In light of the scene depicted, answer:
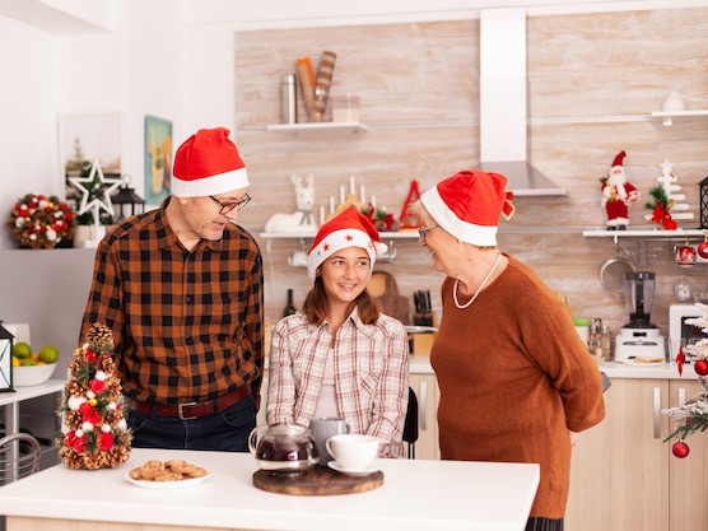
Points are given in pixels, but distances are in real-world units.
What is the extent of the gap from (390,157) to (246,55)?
924 millimetres

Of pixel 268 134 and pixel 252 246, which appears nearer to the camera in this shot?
pixel 252 246

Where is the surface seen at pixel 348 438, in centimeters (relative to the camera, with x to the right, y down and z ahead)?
(-1, 38, 230)

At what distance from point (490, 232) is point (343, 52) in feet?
9.43

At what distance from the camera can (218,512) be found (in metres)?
2.07

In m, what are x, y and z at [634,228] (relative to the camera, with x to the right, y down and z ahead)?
(1.33, -0.17, 5.04)

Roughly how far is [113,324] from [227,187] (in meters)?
0.50

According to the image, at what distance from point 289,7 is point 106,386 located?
11.0 ft

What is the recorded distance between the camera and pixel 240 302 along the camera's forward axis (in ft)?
9.96

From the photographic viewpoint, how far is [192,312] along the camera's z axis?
9.65 feet

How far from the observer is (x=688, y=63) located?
4974 mm

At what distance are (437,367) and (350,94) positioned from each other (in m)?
2.74

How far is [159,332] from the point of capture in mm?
2908

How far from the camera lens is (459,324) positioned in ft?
8.72

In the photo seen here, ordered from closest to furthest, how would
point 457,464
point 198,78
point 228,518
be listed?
point 228,518 → point 457,464 → point 198,78

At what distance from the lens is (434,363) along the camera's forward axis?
2.72 meters

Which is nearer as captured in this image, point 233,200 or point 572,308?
point 233,200

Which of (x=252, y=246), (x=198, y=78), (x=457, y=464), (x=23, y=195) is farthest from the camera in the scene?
(x=198, y=78)

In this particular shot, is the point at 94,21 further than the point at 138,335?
Yes

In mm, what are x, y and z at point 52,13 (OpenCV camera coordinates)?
(-1275, -1067, 4473)

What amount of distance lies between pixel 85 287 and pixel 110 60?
1.11 m

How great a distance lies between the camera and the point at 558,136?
511 centimetres

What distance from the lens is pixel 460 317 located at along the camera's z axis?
266 cm
